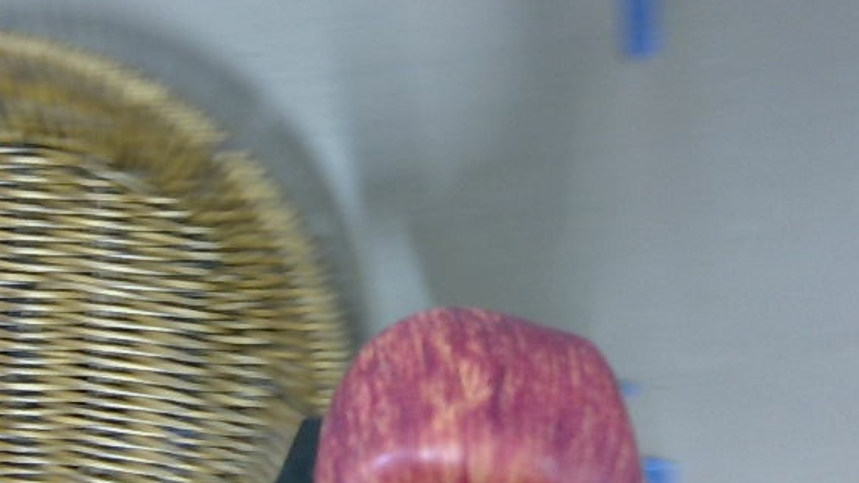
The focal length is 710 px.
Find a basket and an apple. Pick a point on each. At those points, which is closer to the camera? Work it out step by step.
Basket: at (115, 312), depth: about 26.1 cm
Apple: at (479, 471), depth: about 10.9 cm
Compare the depths: 10.9 < 26.1
Closer: apple
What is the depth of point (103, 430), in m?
0.267
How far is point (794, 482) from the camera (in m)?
0.270
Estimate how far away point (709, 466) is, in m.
0.270
